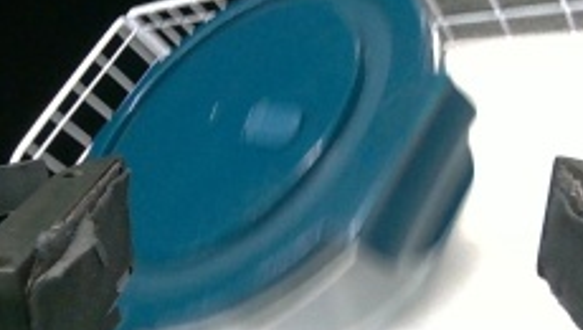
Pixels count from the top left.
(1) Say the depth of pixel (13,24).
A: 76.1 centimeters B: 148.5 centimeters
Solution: A
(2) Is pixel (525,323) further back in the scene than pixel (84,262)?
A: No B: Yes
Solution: B
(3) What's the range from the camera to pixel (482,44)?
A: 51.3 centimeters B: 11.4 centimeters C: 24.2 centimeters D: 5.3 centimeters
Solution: A
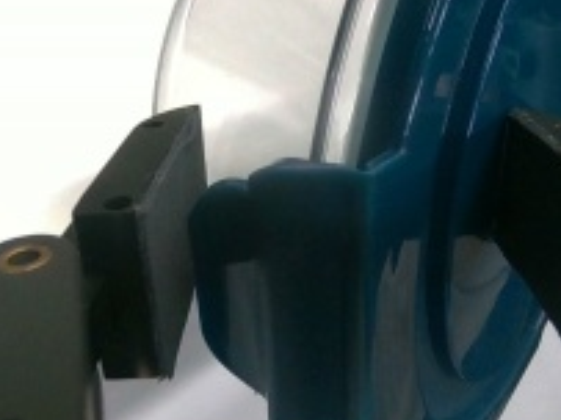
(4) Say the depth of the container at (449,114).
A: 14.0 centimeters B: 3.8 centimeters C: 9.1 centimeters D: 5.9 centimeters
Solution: C
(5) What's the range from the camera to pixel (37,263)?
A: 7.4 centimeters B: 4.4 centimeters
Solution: A
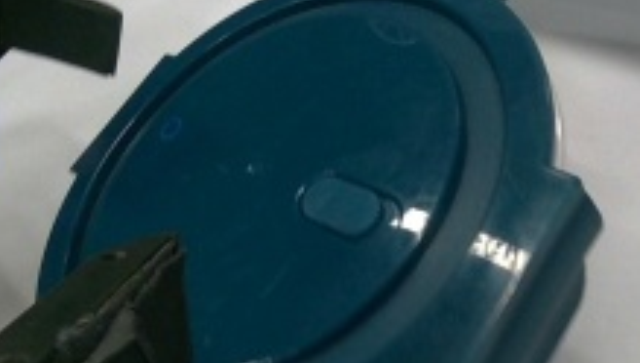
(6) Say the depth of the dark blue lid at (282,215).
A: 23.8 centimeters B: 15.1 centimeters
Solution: B
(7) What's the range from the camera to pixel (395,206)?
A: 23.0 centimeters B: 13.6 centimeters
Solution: B
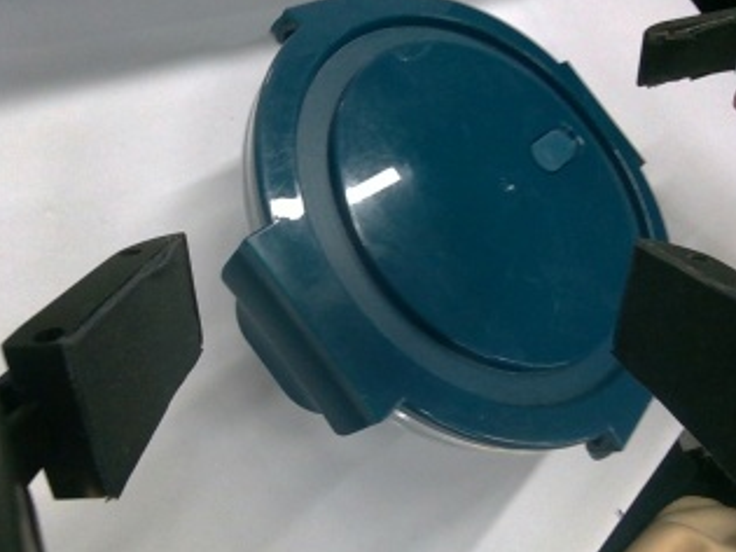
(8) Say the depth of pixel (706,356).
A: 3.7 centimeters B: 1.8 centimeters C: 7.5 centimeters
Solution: C
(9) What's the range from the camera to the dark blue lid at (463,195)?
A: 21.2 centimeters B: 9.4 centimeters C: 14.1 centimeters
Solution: C
